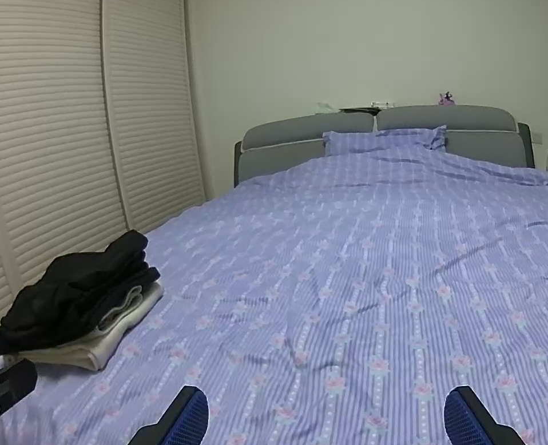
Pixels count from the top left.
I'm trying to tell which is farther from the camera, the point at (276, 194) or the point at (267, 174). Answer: point at (267, 174)
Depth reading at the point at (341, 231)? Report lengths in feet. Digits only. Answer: 2.8
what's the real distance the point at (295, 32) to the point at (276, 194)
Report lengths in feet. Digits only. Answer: 4.7
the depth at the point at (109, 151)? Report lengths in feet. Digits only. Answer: 6.1
